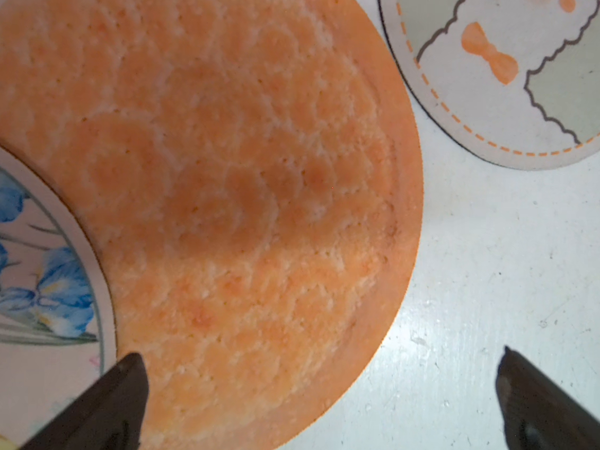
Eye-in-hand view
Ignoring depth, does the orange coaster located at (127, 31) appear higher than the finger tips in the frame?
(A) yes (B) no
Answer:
(A) yes
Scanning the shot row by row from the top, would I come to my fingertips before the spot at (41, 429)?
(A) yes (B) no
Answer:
(A) yes
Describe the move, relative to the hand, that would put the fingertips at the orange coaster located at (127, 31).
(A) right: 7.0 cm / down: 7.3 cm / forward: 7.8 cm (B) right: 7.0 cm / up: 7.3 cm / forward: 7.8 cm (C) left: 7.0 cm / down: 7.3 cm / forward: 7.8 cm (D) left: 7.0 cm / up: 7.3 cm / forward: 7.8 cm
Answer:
(D) left: 7.0 cm / up: 7.3 cm / forward: 7.8 cm
